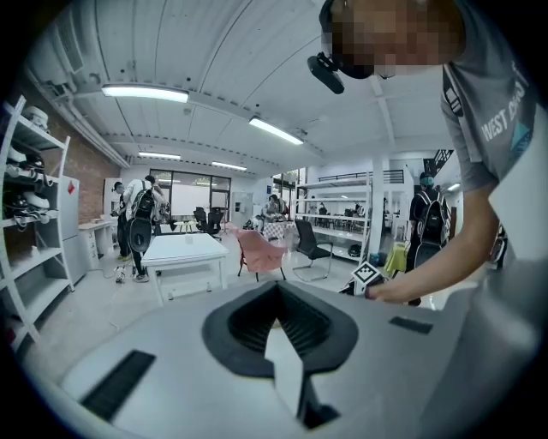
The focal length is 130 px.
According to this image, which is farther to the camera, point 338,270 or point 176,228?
point 176,228

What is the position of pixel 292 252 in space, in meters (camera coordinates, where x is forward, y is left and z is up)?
(2.748, -0.395, -0.729)

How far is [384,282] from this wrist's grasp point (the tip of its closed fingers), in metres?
0.286

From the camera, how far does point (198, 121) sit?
5.602ft

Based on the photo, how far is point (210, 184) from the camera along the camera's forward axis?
3.848 metres

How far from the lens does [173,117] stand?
4.792 ft

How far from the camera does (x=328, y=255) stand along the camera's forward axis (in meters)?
1.637

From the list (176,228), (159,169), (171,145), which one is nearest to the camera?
(171,145)

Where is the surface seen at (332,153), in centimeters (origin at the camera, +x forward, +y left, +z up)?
(271.4, -138.8, 156.3)

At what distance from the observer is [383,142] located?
1.797m

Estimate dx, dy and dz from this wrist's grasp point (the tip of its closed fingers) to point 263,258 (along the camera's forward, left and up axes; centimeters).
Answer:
(123.1, 12.7, -36.8)

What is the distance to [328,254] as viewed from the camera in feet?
5.367

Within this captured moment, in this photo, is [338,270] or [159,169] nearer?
[338,270]

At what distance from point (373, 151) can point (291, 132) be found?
166.6 cm

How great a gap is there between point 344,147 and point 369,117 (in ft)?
3.682

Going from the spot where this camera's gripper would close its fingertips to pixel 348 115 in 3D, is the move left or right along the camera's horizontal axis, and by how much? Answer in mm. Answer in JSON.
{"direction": "right", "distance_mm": 1098}

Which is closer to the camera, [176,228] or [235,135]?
[235,135]

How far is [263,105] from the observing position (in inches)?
57.49

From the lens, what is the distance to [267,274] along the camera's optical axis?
175.7 centimetres

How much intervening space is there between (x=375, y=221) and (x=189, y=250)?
9.015 feet

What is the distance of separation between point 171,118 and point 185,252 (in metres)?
2.368

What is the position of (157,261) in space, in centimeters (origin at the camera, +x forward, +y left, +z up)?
(50.8, 59.9, -22.0)

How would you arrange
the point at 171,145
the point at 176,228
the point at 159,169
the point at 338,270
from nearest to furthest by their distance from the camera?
the point at 338,270
the point at 171,145
the point at 159,169
the point at 176,228

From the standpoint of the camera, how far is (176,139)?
2154mm

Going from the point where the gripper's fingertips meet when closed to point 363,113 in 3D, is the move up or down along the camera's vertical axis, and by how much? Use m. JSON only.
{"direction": "up", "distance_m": 1.599}

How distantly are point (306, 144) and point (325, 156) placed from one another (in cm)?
71.7

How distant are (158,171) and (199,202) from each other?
5.190ft
